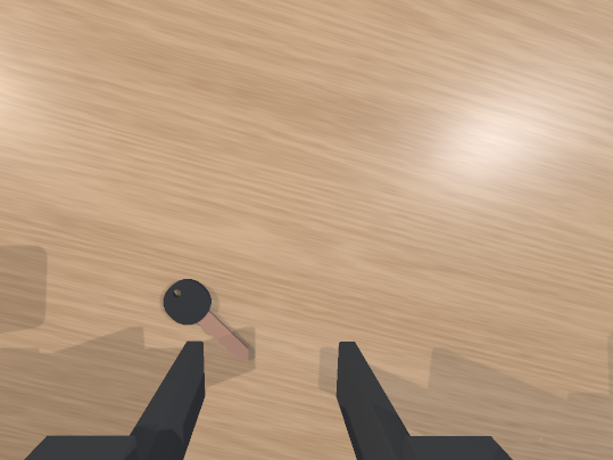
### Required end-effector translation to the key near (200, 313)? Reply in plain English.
Shift 3.4 cm left, 0.6 cm up and 3.8 cm forward.

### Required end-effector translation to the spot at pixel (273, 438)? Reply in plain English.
Shift 0.1 cm right, 6.7 cm down and 4.1 cm forward.

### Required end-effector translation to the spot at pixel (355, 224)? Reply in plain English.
Shift 4.0 cm right, 4.8 cm up and 4.3 cm forward.

